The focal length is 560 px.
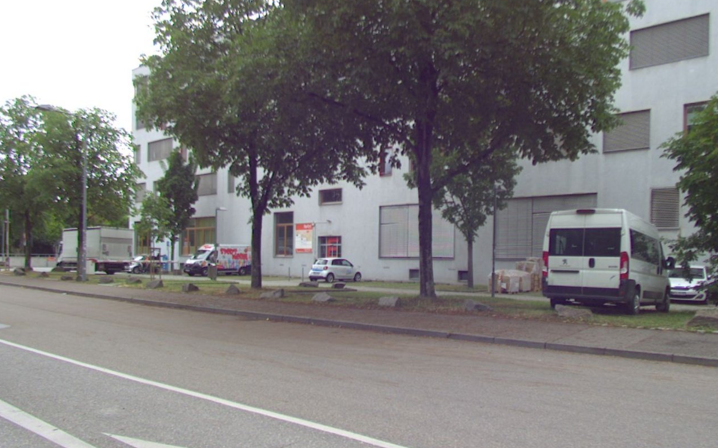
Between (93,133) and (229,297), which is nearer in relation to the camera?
(229,297)

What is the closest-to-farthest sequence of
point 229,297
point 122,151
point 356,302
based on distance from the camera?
point 356,302
point 229,297
point 122,151

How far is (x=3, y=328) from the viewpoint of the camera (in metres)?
13.3

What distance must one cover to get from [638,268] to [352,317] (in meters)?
6.84

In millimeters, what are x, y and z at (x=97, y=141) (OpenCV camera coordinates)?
(-14647, -4483, 31912)

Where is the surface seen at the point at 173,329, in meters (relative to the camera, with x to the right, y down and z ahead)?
(-4.26, 2.38, 12.86)

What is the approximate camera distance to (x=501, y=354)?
9361mm

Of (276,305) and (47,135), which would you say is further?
(47,135)

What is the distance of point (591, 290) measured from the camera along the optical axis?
1304 centimetres

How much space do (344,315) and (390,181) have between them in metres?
23.2

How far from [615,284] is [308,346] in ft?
23.7

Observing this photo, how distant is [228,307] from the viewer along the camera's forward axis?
17.3m

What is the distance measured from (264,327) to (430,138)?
7034mm

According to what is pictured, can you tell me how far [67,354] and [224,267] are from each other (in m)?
34.7

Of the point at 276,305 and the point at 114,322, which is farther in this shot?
the point at 276,305

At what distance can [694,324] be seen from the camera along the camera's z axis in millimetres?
10812

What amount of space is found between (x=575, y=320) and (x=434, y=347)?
157 inches

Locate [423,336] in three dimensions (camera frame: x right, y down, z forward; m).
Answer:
(1.33, 2.24, 11.39)

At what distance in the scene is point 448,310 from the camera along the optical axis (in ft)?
47.5

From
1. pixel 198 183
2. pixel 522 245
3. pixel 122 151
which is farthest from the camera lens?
pixel 198 183

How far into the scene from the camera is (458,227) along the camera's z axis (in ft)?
111

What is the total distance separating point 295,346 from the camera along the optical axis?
33.9ft

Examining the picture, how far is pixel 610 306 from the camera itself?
44.5 ft
